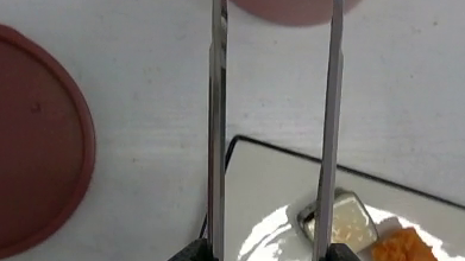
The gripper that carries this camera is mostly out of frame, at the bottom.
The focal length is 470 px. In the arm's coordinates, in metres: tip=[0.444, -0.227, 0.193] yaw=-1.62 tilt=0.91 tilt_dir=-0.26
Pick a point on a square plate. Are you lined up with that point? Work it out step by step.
Square plate: pixel (272, 180)
Spot straight below the gripper: (212, 223)
Offset right in the image ≈ 0.039 m
Offset up in the image ≈ 0.029 m
Image right, in the arm's axes = (cos(yaw), sin(yaw)) = (cos(-1.62), sin(-1.62)) = (-0.049, -0.999)
Image up, in the arm's axes = (-sin(yaw), cos(yaw)) = (0.999, -0.049)
Move = offset right × image right + offset up × image up = 0.039 × (-0.049, -0.999) + 0.029 × (0.999, -0.049) = (0.027, -0.040) m
Target = tip + move = (0.444, -0.227) + (0.027, -0.040) = (0.471, -0.267) m
Distance to move = √(0.027² + (-0.040)²) = 0.048 m
Lined up (within 0.02 m)? 0.048 ≥ 0.02, so no
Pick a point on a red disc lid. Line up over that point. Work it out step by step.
Red disc lid: pixel (2, 119)
Spot straight below the gripper: (212, 223)
Offset right in the image ≈ -0.128 m
Offset up in the image ≈ 0.066 m
Image right, in the arm's axes = (cos(yaw), sin(yaw)) = (cos(-1.62), sin(-1.62)) = (-0.049, -0.999)
Image up, in the arm's axes = (-sin(yaw), cos(yaw)) = (0.999, -0.049)
Move = offset right × image right + offset up × image up = -0.128 × (-0.049, -0.999) + 0.066 × (0.999, -0.049) = (0.072, 0.125) m
Target = tip + move = (0.444, -0.227) + (0.072, 0.125) = (0.516, -0.102) m
Distance to move = √(0.072² + 0.125²) = 0.144 m
Lined up to begin with (within 0.02 m)? 0.144 ≥ 0.02, so no
